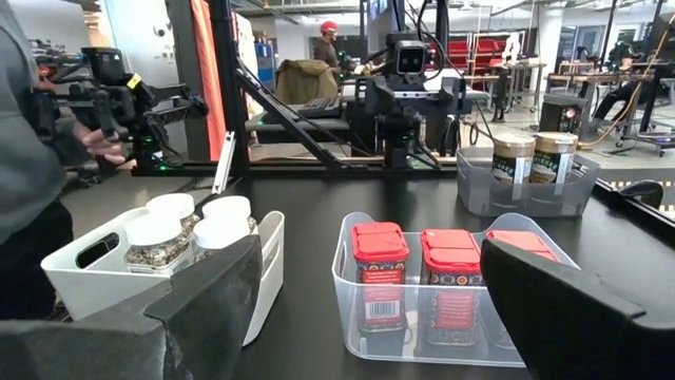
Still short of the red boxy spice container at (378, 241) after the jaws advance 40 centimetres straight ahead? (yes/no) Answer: no
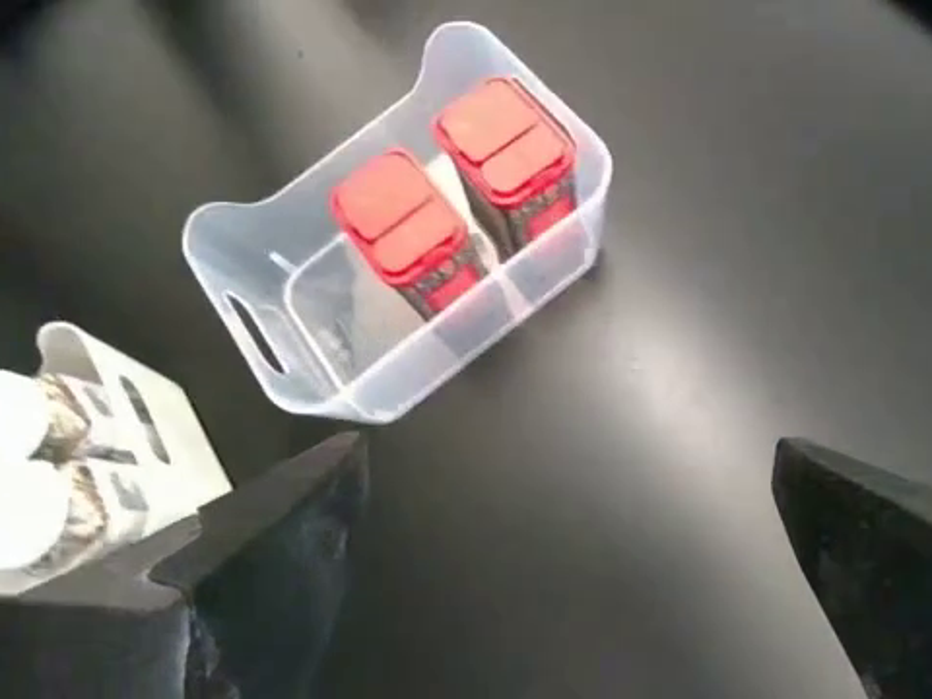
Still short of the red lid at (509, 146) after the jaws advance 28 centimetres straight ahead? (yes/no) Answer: no
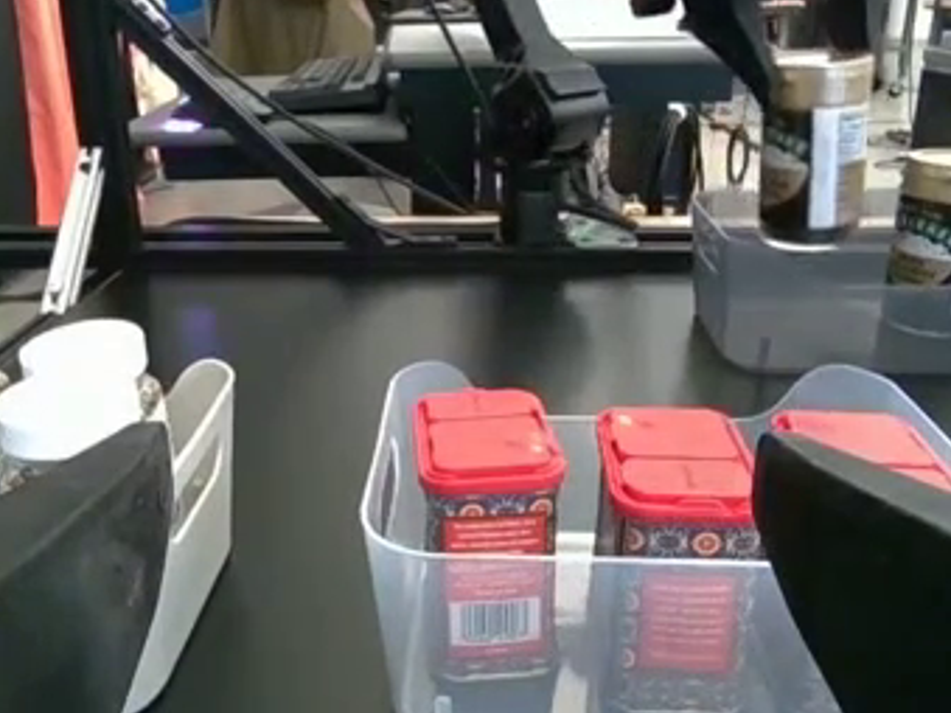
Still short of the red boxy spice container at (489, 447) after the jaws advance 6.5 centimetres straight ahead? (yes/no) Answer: yes
